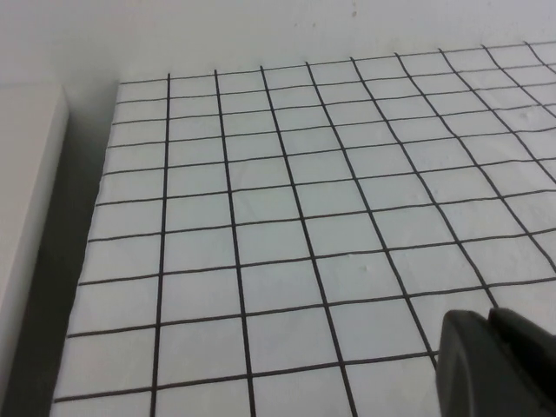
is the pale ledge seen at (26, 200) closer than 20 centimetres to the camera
Nope
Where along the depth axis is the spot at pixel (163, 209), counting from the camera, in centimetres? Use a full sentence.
The spot at pixel (163, 209) appears at a camera distance of 38.8 centimetres.
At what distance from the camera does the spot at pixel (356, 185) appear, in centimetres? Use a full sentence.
In this image, the depth of the spot at pixel (356, 185) is roughly 40.9 centimetres.
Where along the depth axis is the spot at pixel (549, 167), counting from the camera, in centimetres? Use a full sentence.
The depth of the spot at pixel (549, 167) is 42.8 centimetres.
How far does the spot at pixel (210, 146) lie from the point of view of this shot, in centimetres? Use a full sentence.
From the lens, the spot at pixel (210, 146) is about 45.3 centimetres away.
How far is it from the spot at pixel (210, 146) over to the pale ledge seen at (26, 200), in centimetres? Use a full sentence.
A straight line from the spot at pixel (210, 146) to the pale ledge seen at (26, 200) would be 15.0 centimetres long.
